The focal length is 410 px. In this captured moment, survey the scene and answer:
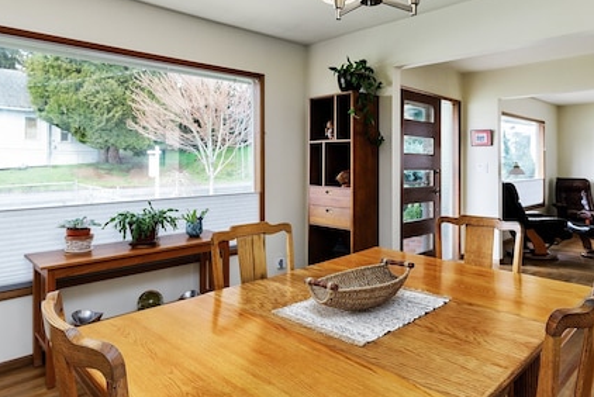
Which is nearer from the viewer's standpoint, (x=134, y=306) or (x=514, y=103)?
(x=134, y=306)

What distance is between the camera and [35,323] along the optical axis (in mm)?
2736

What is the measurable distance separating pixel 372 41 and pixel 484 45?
105 centimetres

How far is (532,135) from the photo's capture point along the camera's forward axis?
7.21 meters

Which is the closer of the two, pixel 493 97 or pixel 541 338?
pixel 541 338

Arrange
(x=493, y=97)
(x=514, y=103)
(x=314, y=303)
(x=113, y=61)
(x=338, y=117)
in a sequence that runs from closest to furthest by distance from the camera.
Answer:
(x=314, y=303) < (x=113, y=61) < (x=338, y=117) < (x=493, y=97) < (x=514, y=103)

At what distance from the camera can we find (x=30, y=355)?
9.15 feet

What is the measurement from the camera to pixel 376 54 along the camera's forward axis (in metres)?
3.61

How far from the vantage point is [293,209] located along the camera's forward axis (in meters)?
4.18

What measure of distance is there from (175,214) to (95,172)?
0.70m

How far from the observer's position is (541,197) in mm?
7394

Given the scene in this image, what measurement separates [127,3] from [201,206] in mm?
1702

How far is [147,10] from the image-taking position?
122 inches

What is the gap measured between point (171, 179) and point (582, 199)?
705 centimetres

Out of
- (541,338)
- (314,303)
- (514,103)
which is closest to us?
(541,338)

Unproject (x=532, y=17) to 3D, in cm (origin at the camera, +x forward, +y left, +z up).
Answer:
(267, -159, 122)

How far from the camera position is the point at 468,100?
533 centimetres

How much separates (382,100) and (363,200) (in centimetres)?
92

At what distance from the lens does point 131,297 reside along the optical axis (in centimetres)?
320

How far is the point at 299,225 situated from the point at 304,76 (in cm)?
154

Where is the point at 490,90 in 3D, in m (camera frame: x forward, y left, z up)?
(5.14, -2.48, 1.38)

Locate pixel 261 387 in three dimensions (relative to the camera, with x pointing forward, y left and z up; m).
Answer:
(1.03, 0.08, -0.44)

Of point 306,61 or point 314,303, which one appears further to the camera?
point 306,61
